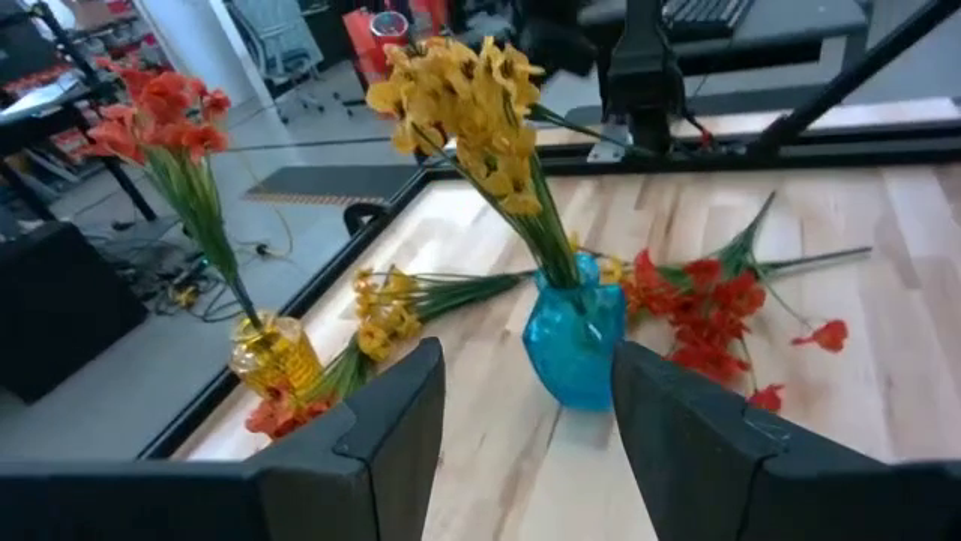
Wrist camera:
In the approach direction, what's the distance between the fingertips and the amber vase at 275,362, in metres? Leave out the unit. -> 0.297
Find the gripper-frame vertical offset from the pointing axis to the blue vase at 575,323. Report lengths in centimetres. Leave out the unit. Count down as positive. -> 9.6
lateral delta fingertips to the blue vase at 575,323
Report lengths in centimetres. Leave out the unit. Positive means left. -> -5.4
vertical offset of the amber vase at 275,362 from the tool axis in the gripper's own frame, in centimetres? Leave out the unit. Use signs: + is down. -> 17.4
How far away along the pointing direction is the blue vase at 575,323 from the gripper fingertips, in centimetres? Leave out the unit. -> 22.0
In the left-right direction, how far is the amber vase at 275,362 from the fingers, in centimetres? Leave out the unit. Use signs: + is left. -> 20.5
